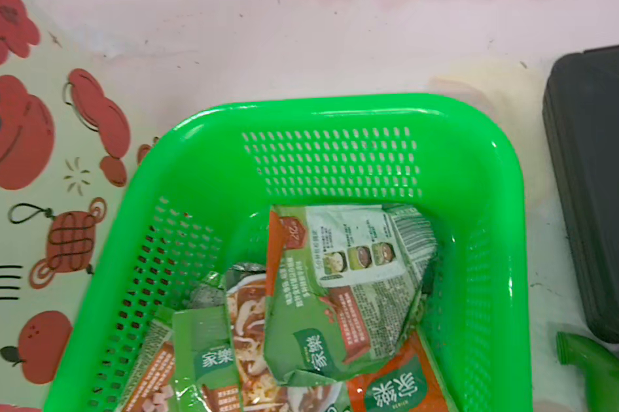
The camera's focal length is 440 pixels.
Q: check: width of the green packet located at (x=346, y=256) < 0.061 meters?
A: No
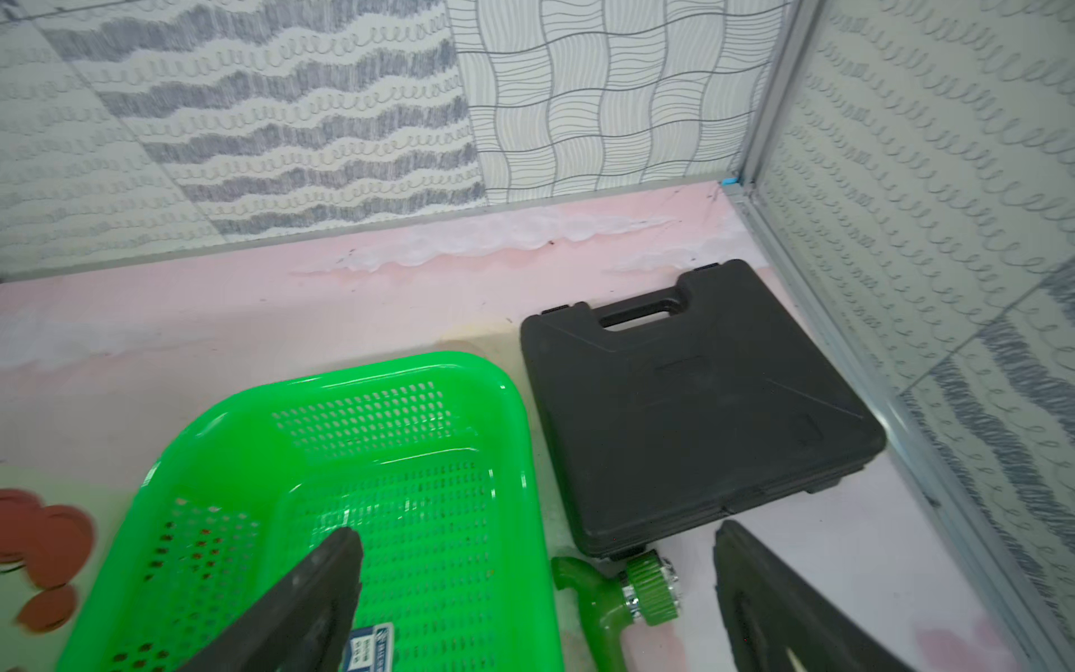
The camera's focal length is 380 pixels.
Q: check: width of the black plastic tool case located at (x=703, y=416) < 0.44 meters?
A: Yes
